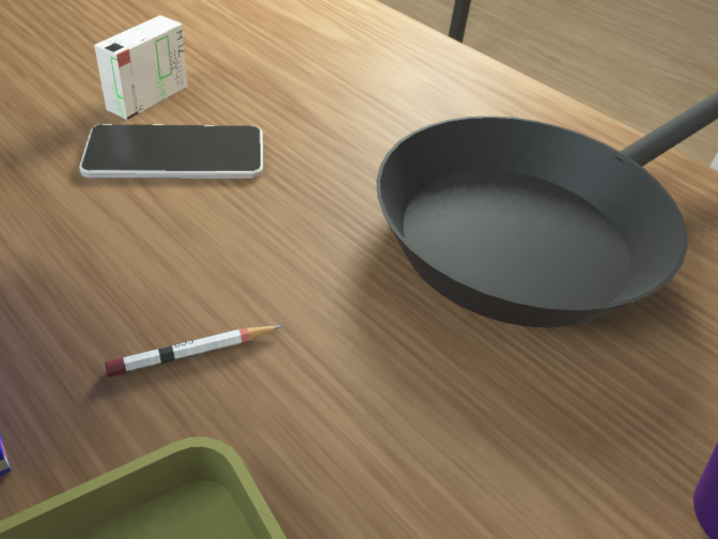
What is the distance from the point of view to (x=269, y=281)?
0.51 meters

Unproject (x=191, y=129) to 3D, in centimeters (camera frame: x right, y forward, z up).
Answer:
(-15.7, 63.5, 13.1)

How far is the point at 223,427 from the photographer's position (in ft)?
1.37

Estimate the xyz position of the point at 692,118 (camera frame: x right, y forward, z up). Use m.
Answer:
(0.299, 0.627, 0.136)

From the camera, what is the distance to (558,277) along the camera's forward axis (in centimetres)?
54.0

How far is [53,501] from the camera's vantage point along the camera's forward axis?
0.33m

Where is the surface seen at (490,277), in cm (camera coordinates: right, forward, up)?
(10.2, 53.3, -0.6)

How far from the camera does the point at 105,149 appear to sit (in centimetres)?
60.1

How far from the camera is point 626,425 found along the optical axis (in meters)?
0.45

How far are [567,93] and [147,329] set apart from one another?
2.43 m

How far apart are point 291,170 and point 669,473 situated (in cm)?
38.1

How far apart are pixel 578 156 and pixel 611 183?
0.127 ft

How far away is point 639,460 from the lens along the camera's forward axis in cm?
43.2

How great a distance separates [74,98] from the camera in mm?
670

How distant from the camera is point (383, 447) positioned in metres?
0.42

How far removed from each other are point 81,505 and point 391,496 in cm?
17.0
